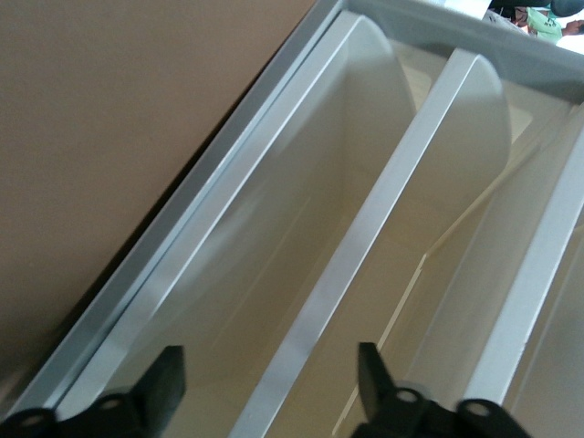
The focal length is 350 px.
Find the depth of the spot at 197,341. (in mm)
About 226 mm.

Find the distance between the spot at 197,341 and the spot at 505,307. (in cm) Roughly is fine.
About 17 cm.

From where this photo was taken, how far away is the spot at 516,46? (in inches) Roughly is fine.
About 7 in.

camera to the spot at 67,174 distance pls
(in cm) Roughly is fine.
About 11 cm.

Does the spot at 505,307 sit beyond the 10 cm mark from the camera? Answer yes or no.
Yes.

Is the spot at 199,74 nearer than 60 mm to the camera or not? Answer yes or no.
No.

